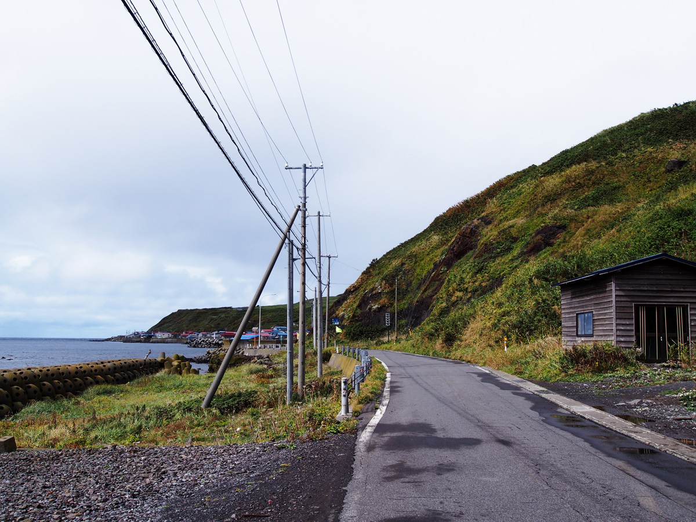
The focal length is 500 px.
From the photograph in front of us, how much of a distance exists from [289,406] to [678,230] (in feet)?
76.3

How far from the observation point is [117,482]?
23.4ft

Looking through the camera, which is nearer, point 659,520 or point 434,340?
point 659,520

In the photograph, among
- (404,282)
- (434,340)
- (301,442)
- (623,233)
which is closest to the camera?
(301,442)

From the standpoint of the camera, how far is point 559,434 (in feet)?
29.5

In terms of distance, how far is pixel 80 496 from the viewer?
6480mm

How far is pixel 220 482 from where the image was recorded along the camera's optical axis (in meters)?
6.73

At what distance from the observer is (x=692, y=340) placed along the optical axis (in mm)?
17484

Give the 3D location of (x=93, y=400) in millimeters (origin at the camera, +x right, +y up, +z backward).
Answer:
(-11268, -6166, -21906)

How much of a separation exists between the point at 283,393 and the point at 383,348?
113ft

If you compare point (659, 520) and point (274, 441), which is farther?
point (274, 441)

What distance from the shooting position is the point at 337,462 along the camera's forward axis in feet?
24.3

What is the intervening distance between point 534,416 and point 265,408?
899cm

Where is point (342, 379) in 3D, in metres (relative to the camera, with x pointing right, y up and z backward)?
(-0.13, -2.85, -11.90)

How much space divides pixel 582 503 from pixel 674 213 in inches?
1142

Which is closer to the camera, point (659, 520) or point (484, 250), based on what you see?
point (659, 520)

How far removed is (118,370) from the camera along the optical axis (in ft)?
104

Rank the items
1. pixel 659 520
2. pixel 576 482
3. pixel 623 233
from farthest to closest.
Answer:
pixel 623 233 → pixel 576 482 → pixel 659 520

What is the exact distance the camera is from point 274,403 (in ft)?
56.7

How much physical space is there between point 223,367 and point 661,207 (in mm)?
29435

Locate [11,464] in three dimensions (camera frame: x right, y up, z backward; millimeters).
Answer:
(-5654, -3419, -8336)

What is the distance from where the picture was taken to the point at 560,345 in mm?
21703

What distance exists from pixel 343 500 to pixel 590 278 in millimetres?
16558
